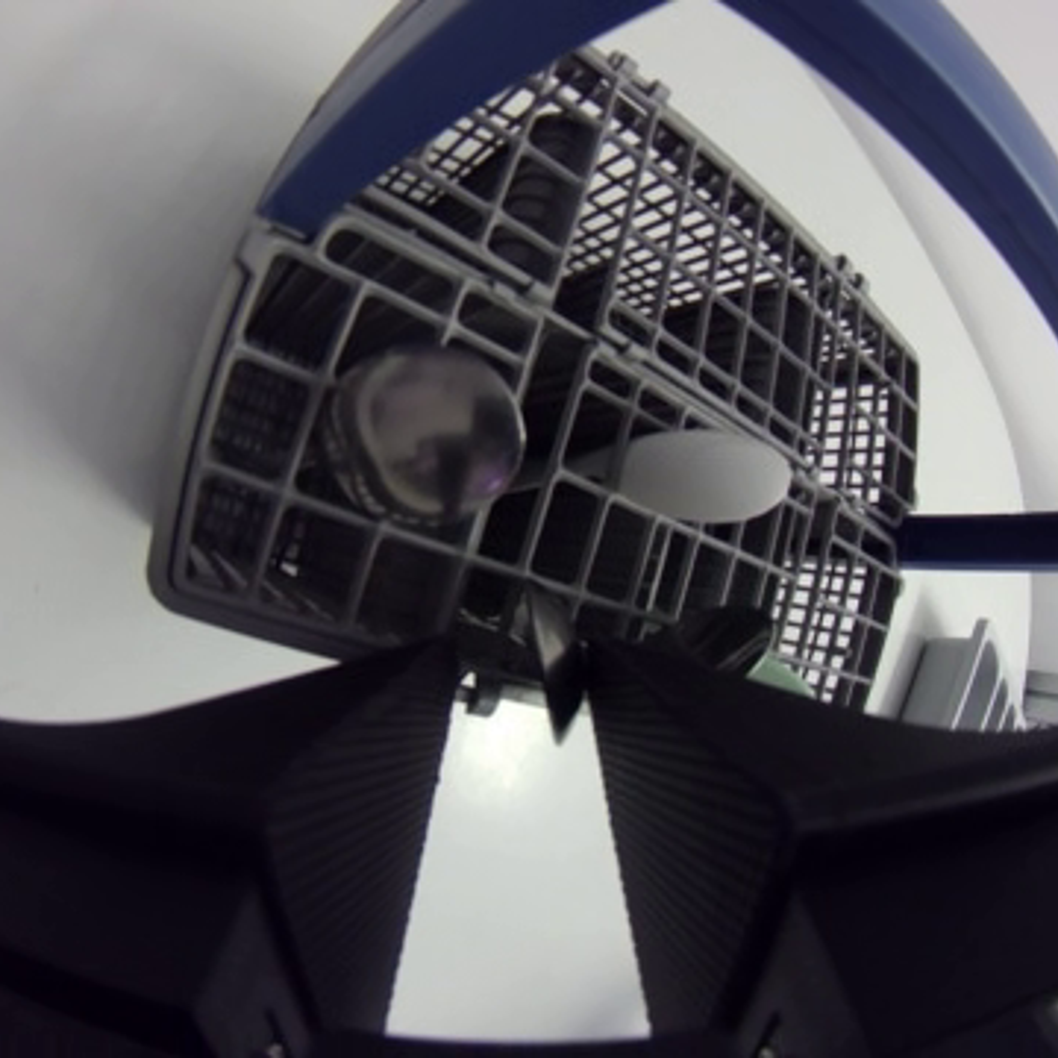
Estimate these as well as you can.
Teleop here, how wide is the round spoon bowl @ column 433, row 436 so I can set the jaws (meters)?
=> 0.031 meters, roughly.
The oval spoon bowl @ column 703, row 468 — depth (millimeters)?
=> Somewhere near 124 millimeters.
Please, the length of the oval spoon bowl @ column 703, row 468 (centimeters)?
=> It's about 3.5 centimeters long.
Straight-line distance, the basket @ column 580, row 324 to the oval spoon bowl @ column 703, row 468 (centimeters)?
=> About 3.8 centimeters apart.
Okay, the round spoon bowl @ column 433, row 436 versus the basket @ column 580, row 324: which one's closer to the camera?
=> The round spoon bowl is nearer the lens.
